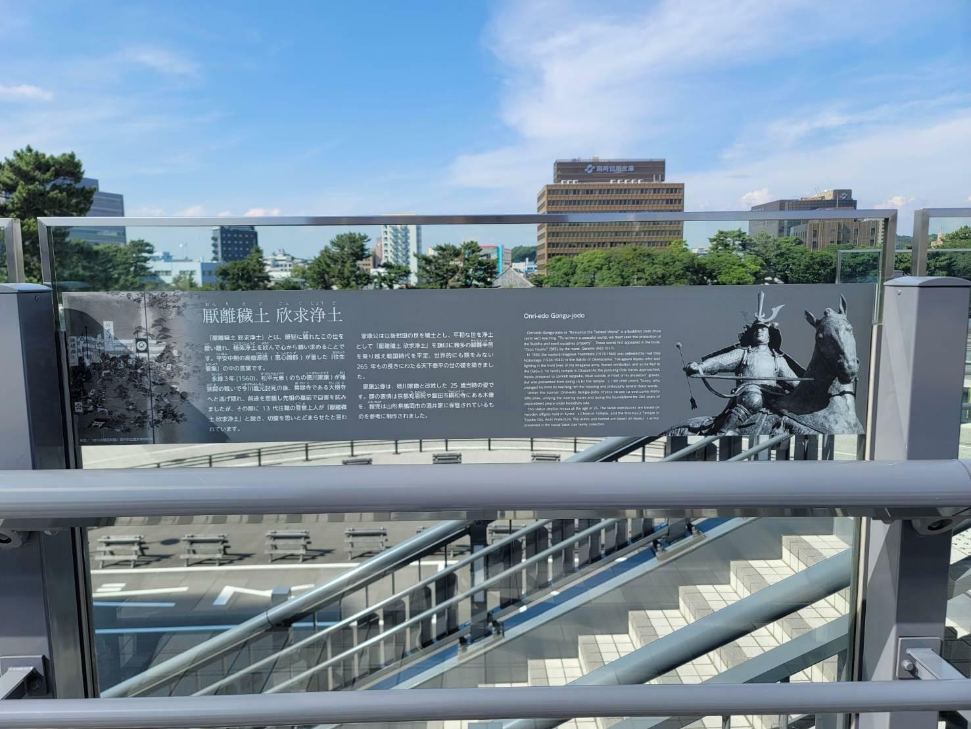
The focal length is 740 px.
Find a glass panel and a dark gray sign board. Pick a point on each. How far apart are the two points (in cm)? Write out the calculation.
Glass panel: at (492, 241), depth ~ 107.3 cm
Dark gray sign board: at (465, 366), depth ~ 103.1 cm
Difference in the image plane ~ 18.5 cm
Depth difference = 107.3 - 103.1 = 4.2 cm
Straight-line distance = sqrt(difference in the image plane**2 + depth difference**2) = sqrt(18.5**2 + 4.2**2) = 19.0 cm
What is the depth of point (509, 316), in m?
1.036
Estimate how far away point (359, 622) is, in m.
1.040
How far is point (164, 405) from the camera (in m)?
1.023
